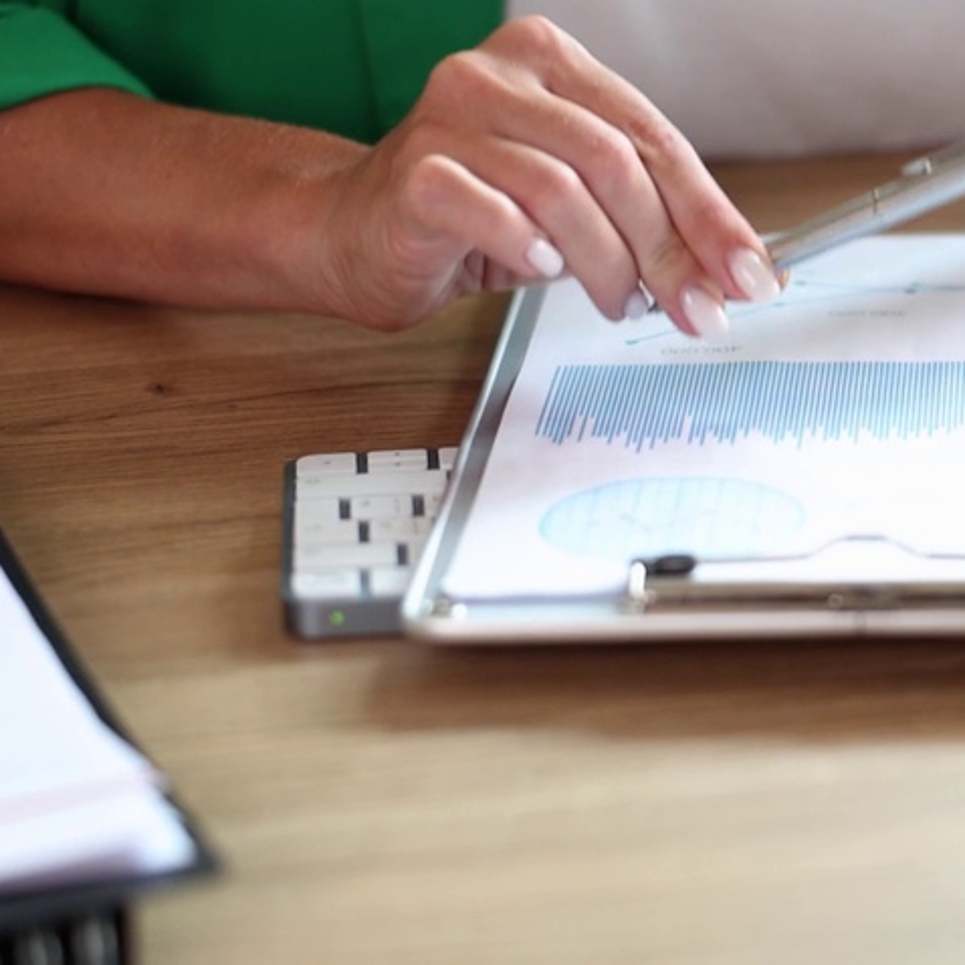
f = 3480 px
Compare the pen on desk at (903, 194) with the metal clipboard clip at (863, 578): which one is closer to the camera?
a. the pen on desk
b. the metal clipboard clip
b. the metal clipboard clip
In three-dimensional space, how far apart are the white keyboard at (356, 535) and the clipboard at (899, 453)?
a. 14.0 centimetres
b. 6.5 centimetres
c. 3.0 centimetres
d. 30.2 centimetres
a. 14.0 centimetres
